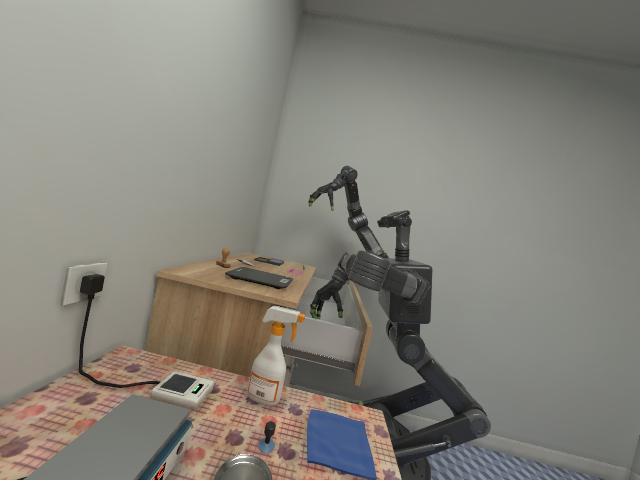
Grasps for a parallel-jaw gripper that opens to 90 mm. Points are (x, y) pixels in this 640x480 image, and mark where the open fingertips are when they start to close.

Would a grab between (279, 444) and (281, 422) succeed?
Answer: No

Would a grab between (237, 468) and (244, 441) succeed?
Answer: No

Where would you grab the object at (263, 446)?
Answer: [[257, 438], [278, 442]]

